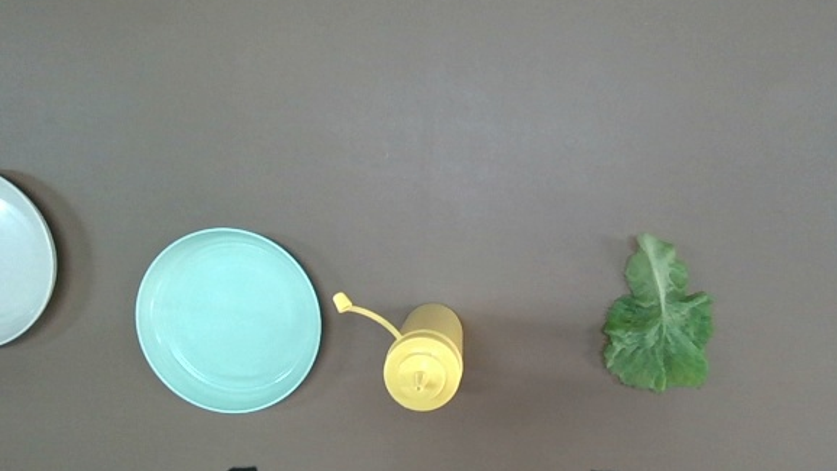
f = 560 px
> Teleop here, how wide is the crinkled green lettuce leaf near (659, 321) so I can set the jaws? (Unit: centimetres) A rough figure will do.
Something like 11 cm.
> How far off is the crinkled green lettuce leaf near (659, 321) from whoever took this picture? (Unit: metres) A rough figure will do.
Roughly 0.58 m from the viewpoint.
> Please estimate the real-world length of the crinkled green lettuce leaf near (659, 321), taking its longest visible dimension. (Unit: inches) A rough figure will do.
Probably 6 in.
